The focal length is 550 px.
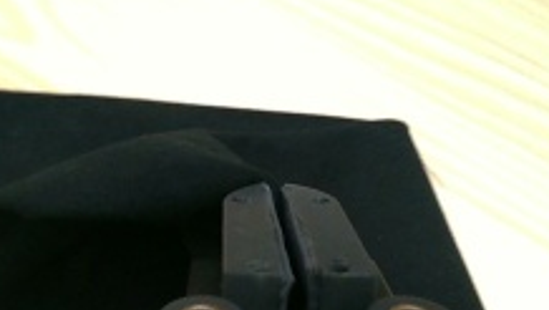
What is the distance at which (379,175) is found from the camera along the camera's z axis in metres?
0.207

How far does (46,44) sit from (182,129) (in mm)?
75

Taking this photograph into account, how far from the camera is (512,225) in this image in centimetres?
20.3

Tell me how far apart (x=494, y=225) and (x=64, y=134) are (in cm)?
16.2

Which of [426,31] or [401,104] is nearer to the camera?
[401,104]

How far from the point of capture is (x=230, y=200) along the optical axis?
0.108m

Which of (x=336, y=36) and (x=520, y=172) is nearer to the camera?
(x=520, y=172)

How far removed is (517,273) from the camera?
0.192 m

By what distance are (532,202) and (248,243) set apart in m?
0.160

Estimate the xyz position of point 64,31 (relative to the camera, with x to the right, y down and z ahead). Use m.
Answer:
(-0.091, -0.053, 0.234)

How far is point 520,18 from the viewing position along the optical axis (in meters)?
0.269

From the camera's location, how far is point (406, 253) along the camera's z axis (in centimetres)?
19.0

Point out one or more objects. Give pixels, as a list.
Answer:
- black cloth [74,195]

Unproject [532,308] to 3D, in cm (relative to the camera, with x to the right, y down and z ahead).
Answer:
(8.5, 5.1, 18.6)

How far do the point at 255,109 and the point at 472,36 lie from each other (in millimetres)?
110

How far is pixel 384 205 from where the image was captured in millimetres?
200

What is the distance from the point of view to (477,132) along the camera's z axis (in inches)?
8.97

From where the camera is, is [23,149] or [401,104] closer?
[23,149]
